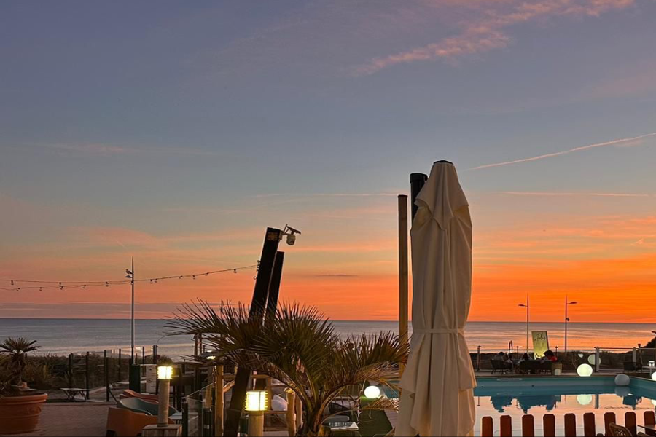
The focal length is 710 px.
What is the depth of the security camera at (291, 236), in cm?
1155.9
